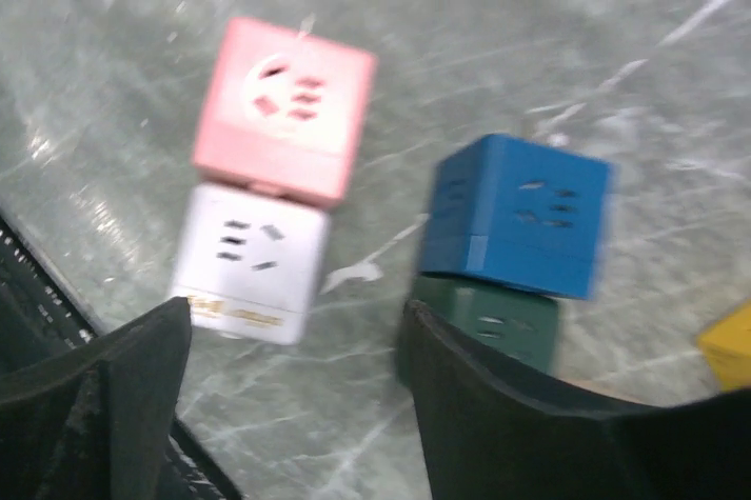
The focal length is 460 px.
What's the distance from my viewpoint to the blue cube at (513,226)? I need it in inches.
Approximately 7.2 in

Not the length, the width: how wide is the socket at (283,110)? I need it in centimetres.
Approximately 5.9 cm

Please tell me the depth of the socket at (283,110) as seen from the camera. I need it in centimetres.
Approximately 17.2 cm

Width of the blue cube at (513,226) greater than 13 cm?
No

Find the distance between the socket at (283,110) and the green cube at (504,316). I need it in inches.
Approximately 4.9 in

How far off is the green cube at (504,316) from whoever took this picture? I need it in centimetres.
Approximately 19.3 cm

